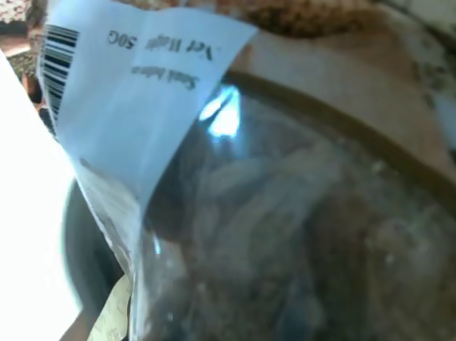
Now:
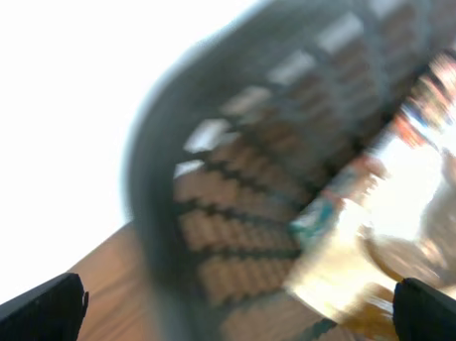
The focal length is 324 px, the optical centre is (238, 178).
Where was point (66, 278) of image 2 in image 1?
on the gripper
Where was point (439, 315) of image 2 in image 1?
on the gripper
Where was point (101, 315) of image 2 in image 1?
out of view
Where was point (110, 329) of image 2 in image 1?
out of view
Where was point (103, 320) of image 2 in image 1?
out of view
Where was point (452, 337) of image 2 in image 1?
on the gripper
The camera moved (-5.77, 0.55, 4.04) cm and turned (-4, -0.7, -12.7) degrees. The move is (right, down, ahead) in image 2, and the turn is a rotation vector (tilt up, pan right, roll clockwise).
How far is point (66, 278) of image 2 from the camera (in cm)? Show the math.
Match in image 1: it moves with the camera, so can't triangulate
Estimated depth ≈ 8.7 cm
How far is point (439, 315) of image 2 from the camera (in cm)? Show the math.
Match in image 1: it moves with the camera, so can't triangulate
Estimated depth ≈ 7.4 cm
